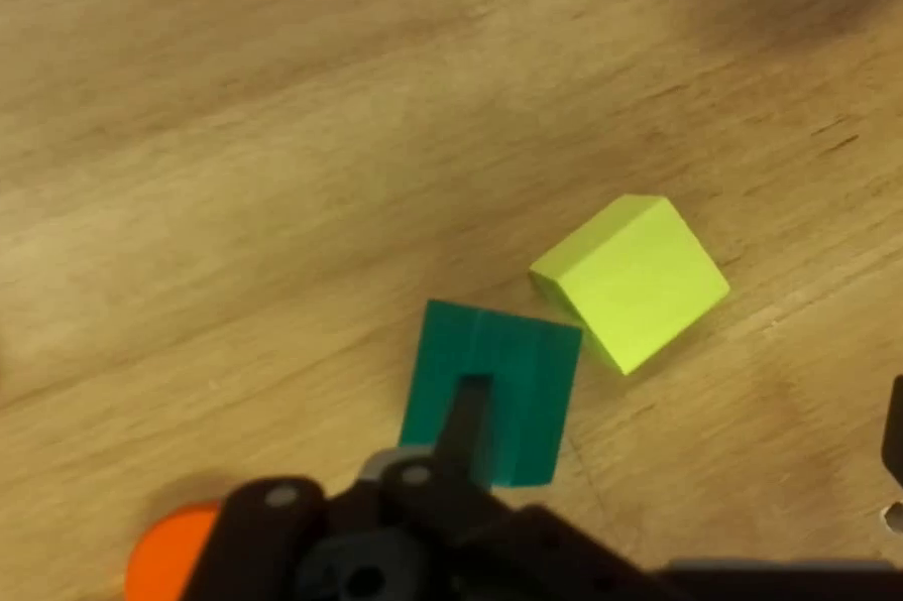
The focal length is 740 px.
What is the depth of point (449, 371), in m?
0.16
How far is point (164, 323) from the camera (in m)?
0.18
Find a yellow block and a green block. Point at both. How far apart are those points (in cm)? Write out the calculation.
Yellow block: at (644, 284), depth ≈ 17.5 cm
Green block: at (533, 391), depth ≈ 16.2 cm
Difference across the image ≈ 3.5 cm
Depth difference = 17.5 - 16.2 = 1.3 cm
Total distance = √(difference across the image² + depth difference²) = √(3.5² + 1.3²) = 3.7 cm
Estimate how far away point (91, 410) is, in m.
0.18
